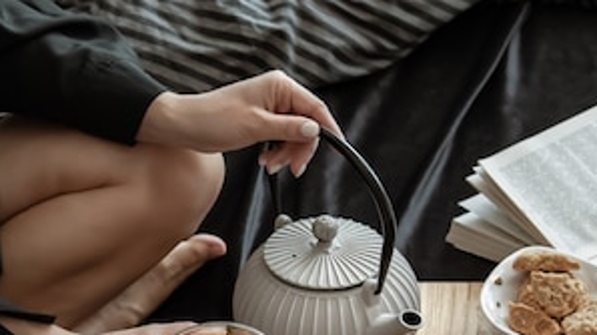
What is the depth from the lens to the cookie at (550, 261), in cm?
128.8
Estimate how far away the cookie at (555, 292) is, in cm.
125.4
